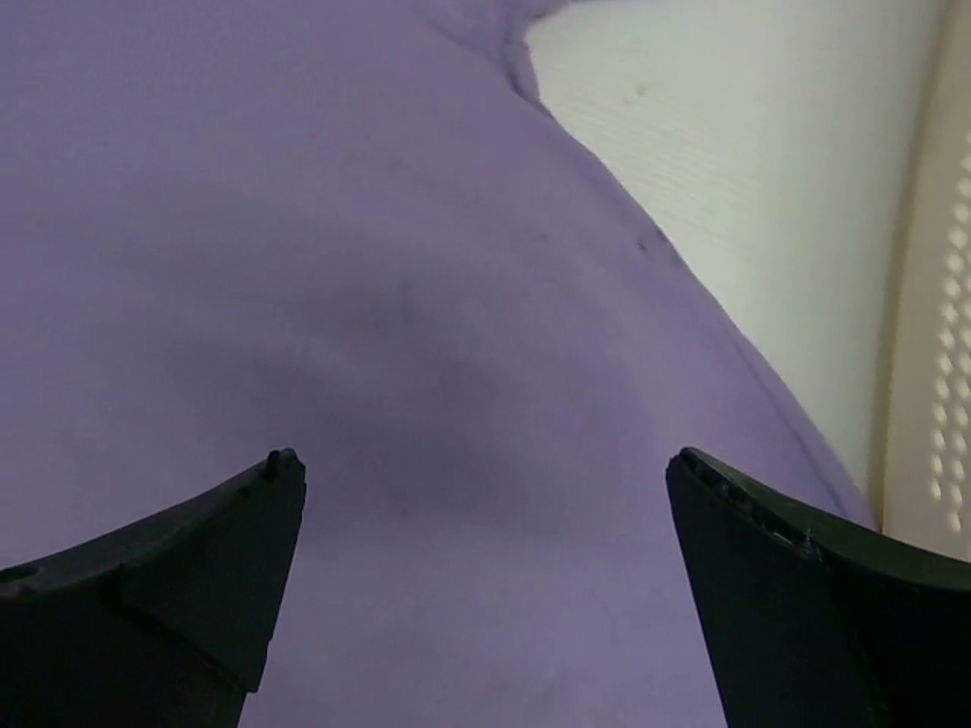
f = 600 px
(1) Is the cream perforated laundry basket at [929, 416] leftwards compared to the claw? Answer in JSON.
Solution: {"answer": false}
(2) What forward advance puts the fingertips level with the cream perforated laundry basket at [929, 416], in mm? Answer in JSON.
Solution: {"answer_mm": 62}
